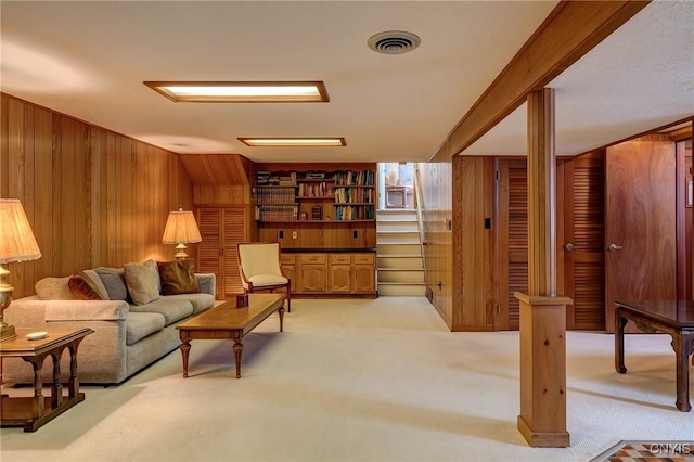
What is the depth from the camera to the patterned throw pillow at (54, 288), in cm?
315.0
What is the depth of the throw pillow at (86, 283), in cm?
316.9
